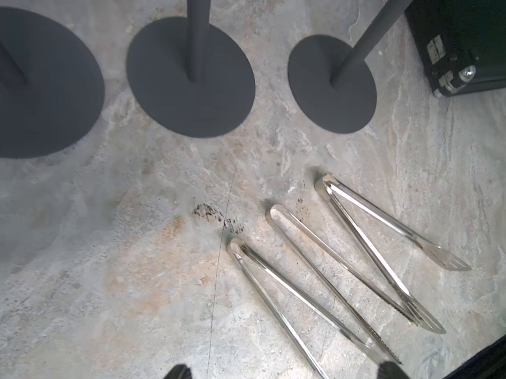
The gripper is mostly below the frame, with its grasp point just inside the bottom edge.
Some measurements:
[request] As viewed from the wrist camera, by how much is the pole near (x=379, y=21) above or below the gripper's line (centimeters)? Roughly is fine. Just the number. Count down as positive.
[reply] -14
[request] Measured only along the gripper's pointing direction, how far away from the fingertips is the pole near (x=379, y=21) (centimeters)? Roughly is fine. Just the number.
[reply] 29
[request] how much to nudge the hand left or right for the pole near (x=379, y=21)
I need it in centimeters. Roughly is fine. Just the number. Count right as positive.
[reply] 11
